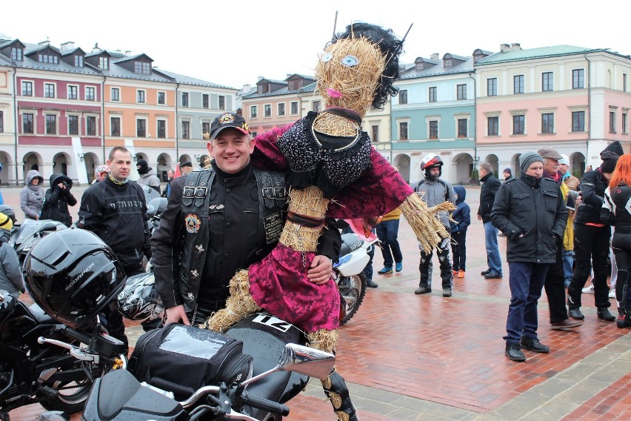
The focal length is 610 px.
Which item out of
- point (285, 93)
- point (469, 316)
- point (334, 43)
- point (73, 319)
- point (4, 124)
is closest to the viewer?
point (73, 319)

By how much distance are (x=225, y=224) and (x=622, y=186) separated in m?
5.77

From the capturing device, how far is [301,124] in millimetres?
3277

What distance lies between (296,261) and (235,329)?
0.52 m

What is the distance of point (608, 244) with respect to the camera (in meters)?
7.89

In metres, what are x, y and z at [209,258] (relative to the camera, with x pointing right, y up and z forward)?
(-0.56, -0.25, 3.25)

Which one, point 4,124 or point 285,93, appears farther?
point 285,93

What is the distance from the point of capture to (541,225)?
6.19m

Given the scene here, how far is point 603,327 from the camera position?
23.5 ft

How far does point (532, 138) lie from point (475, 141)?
16.8 feet

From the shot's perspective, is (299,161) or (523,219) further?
(523,219)

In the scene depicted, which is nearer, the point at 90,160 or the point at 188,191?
the point at 188,191

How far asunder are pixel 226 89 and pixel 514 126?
30.9 metres

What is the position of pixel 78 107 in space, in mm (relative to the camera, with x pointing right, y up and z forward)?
(-22526, 9765, 58188)

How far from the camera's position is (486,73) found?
56.1m

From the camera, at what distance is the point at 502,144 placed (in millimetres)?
55875

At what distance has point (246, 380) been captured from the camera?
7.16 ft

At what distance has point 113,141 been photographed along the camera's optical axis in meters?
60.6

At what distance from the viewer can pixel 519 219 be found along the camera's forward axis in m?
6.25

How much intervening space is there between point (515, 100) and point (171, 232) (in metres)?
55.8

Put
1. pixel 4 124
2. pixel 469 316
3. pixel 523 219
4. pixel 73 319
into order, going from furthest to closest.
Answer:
1. pixel 4 124
2. pixel 469 316
3. pixel 523 219
4. pixel 73 319

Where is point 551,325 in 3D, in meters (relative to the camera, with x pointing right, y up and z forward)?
(2.78, -1.35, 7.21)

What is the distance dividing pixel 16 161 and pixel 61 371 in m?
56.5
